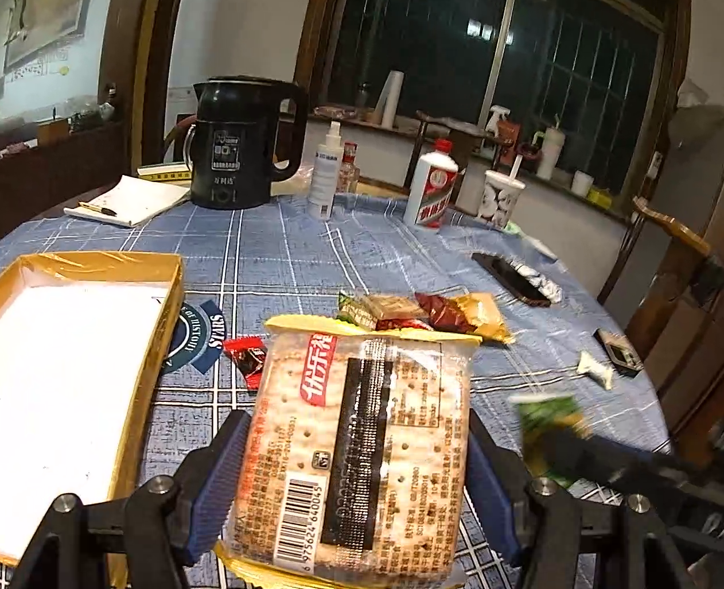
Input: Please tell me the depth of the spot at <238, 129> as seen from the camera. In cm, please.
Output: 50.9 cm
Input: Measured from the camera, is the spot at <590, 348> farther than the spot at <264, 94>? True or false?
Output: false
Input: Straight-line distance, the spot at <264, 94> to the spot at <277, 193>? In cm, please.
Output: 20.7 cm
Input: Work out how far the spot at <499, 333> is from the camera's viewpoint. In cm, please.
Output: 38.1 cm
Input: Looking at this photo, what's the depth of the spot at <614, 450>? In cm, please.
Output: 10.6 cm
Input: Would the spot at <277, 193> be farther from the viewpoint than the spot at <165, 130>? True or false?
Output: false
